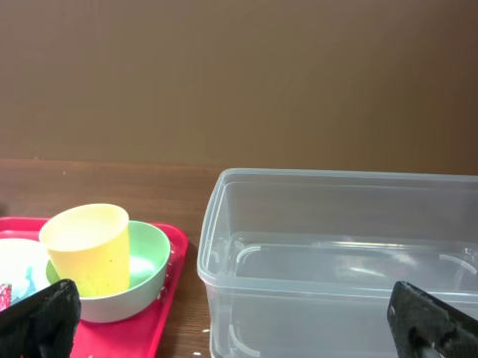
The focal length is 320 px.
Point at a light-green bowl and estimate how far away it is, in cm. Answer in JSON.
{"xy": [110, 308], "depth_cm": 28.2}
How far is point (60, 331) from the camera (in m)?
0.09
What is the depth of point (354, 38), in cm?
51.7
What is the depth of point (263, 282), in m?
0.22
